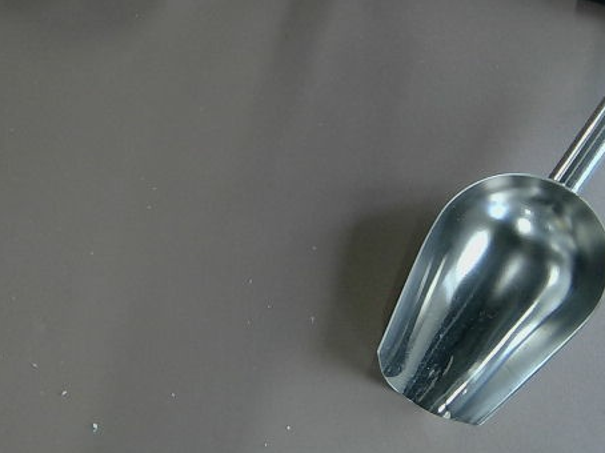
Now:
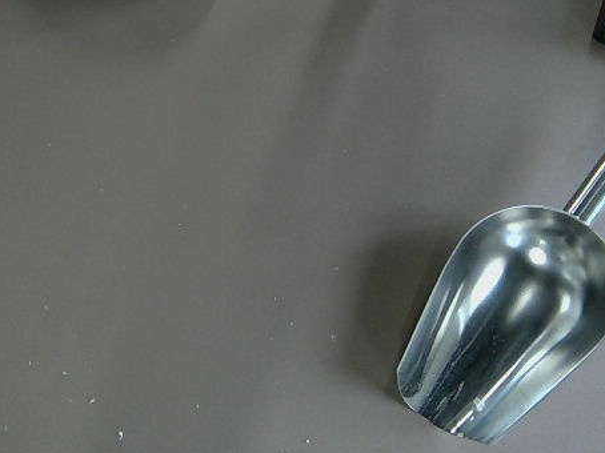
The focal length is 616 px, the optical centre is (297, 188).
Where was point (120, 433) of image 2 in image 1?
[95, 425]
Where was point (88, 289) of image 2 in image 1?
[56, 278]
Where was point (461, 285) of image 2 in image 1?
[444, 259]
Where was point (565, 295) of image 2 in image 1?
[554, 266]
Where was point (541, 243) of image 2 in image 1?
[527, 213]
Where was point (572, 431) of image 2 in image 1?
[565, 408]
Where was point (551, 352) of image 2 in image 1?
[540, 327]
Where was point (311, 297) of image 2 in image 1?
[288, 279]
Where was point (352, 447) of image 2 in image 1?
[335, 432]
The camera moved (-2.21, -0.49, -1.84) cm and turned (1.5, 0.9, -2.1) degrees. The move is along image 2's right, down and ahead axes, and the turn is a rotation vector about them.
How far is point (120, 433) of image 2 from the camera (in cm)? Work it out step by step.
In image 1: (95, 425)
Lens distortion: small
With the camera's turn undone = (95, 425) rotated by (-1.5, -0.9, 2.1) degrees = (73, 437)
Shift in x = 73 - 120 = -47 px
Pixels from centre = 73 - 297 = -224 px
Depth = (focal length × move right - pixels from centre × move ahead) / shift = (616 × (-2.21) - (-224) × (-1.84)) / (-47) = (-1361.36 - 412.16) / (-47) = -1773.52 / (-47) = 37.7 cm
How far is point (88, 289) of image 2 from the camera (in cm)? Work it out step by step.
In image 1: (56, 278)
Lens distortion: small
With the camera's turn undone = (56, 278) rotated by (-1.5, -0.9, 2.1) degrees = (40, 286)
Shift in x = 40 - 88 = -48 px
Pixels from centre = 40 - 297 = -257 px
Depth = (focal length × move right - pixels from centre × move ahead) / shift = (616 × (-2.21) - (-257) × (-1.84)) / (-48) = (-1361.36 - 472.88) / (-48) = -1834.24 / (-48) = 38.2 cm
